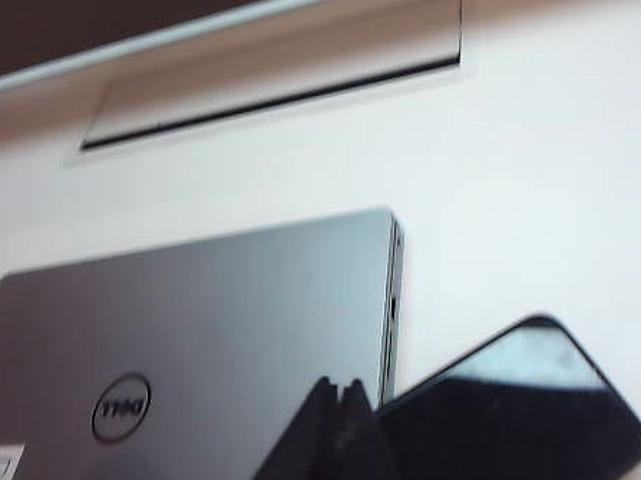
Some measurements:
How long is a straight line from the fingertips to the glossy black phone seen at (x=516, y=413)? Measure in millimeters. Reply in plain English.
About 226 millimeters from the glossy black phone seen at (x=516, y=413).
